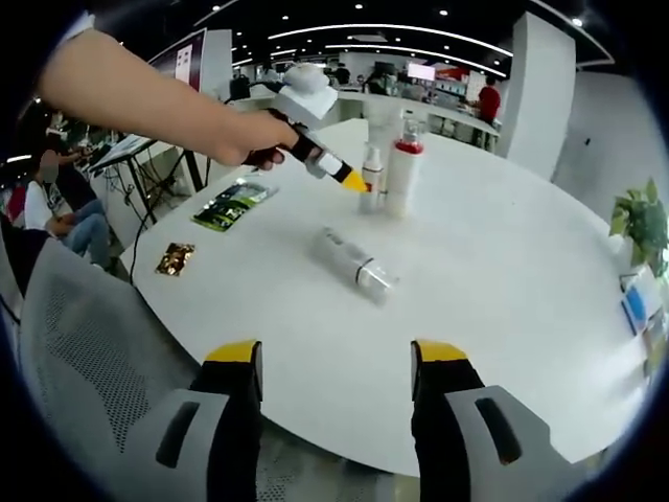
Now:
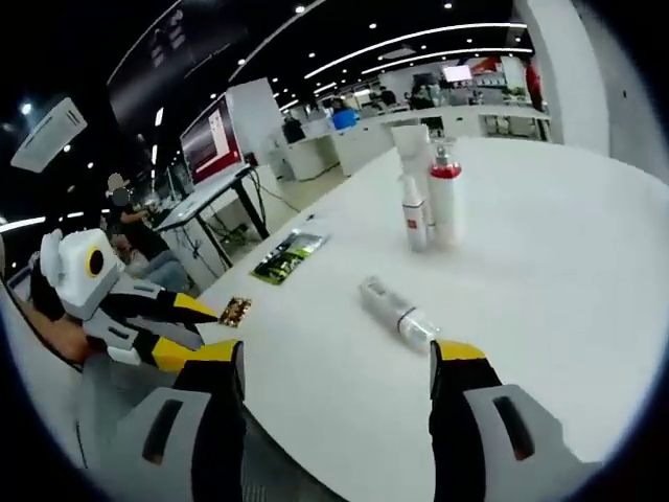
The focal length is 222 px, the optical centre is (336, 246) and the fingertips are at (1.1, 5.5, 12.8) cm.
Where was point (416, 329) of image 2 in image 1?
[374, 280]
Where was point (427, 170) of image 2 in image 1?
[392, 143]
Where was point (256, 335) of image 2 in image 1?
[202, 279]
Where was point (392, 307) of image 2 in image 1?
[349, 258]
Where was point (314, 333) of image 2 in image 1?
[267, 280]
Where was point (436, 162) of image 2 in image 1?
[403, 137]
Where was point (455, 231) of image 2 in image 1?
[406, 202]
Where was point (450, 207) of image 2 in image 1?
[406, 180]
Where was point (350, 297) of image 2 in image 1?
[303, 246]
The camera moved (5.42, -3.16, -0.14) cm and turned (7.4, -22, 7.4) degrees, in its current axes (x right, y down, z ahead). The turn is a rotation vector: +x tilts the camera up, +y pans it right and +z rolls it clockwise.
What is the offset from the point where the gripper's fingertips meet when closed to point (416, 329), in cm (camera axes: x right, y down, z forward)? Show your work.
In image 1: (374, 280)
Lens distortion: too large to triangulate
Estimated depth ~ 20.0 cm
Right of the camera ~ 7.9 cm
Down from the camera ~ 8.3 cm
Offset = (right, down, depth) - fingertips = (7.9, 8.3, 20.0) - (1.1, 5.5, 12.8) = (6.8, 2.8, 7.2) cm
Between the fingers? no
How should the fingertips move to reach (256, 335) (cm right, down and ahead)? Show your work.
In image 1: (202, 279)
Lens distortion: too large to triangulate
Estimated depth ~ 29.1 cm
Right of the camera ~ -11.7 cm
Down from the camera ~ 12.9 cm
Offset = (right, down, depth) - fingertips = (-11.7, 12.9, 29.1) - (1.1, 5.5, 12.8) = (-12.8, 7.4, 16.3) cm
Between the fingers? no
